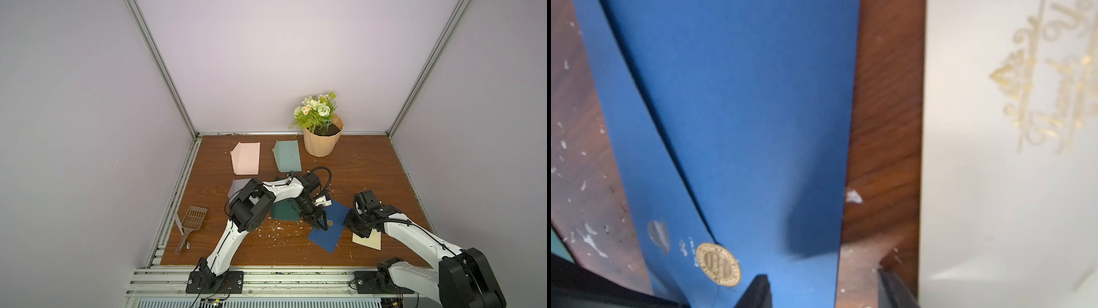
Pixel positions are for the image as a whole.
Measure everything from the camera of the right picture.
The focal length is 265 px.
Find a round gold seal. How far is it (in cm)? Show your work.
Pixel: (720, 266)
Endpoints: (700, 245), (738, 283)
Apparent size = sqrt((738 - 700)^2 + (283 - 245)^2) = 54 px
Physical size ≈ 2.6 cm
Depth = focal length * physical size / apparent size = 265 * 2.6 / 54 = 12.8 cm
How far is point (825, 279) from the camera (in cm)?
10.9
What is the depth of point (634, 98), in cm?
11.6
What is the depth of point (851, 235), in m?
0.100
